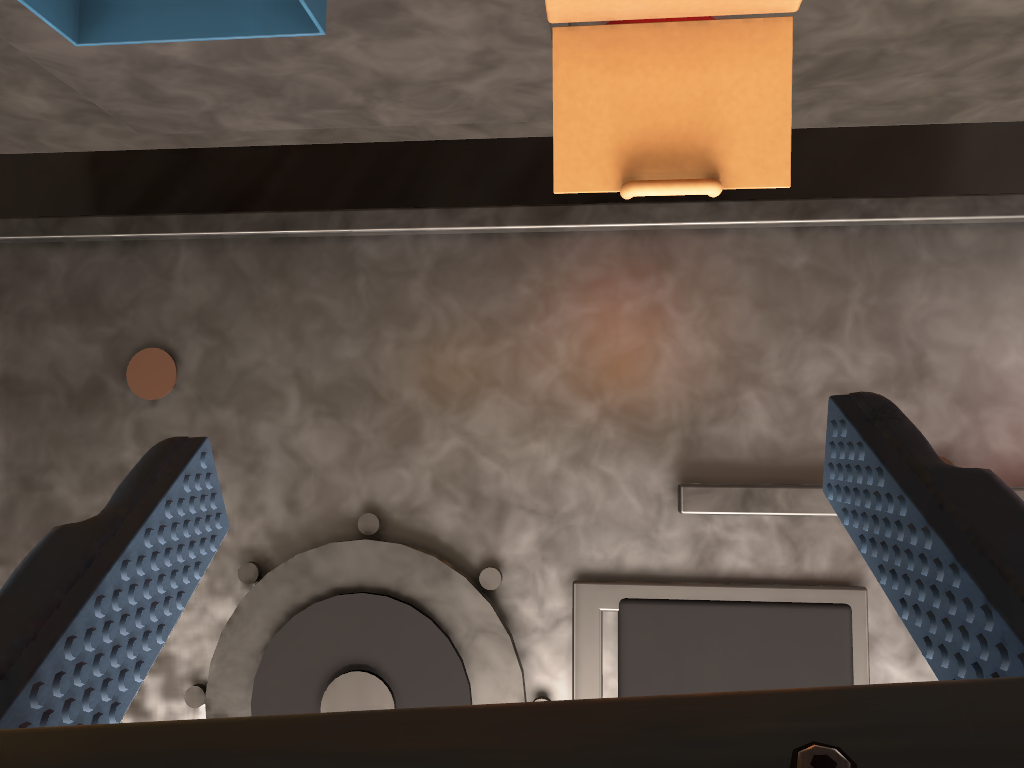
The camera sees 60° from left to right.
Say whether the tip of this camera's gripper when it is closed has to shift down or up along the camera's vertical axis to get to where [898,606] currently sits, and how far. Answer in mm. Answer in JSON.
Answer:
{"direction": "down", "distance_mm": 18}

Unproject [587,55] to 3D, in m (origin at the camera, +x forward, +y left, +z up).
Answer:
(0.583, -0.050, 0.216)

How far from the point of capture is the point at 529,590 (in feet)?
3.963

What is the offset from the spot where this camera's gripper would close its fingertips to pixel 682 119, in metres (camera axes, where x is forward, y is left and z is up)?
(0.416, -0.110, 0.187)

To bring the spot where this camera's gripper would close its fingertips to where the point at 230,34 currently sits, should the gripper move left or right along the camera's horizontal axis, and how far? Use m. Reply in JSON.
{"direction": "left", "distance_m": 0.193}

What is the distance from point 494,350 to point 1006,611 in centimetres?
114.9

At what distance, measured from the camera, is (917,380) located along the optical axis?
3.864 feet

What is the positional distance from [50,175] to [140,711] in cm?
113.2

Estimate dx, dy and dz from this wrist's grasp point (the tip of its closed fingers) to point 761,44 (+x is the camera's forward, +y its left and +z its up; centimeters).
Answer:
(40.7, -15.9, 23.3)

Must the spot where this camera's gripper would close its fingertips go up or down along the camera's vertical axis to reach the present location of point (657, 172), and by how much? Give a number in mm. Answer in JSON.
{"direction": "up", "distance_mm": 154}

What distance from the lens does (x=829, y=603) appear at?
114.4 centimetres

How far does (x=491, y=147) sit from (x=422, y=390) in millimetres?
667

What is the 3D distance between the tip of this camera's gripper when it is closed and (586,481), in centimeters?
106.1

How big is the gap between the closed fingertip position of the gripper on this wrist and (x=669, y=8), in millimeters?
481

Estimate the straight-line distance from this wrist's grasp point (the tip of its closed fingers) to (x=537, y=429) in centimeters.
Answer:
106.5

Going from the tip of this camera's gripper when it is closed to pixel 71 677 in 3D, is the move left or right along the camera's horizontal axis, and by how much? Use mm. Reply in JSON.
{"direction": "left", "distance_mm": 57}

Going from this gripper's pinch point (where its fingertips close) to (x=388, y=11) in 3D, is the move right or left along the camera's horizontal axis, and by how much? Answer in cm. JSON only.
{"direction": "left", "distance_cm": 9.4}

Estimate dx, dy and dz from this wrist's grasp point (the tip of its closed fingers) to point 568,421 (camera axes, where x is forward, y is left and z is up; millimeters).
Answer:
(1060, -77, -37)

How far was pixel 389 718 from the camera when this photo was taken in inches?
2.92

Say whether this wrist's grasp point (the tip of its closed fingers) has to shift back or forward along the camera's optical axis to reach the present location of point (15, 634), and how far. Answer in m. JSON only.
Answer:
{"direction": "back", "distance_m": 0.054}
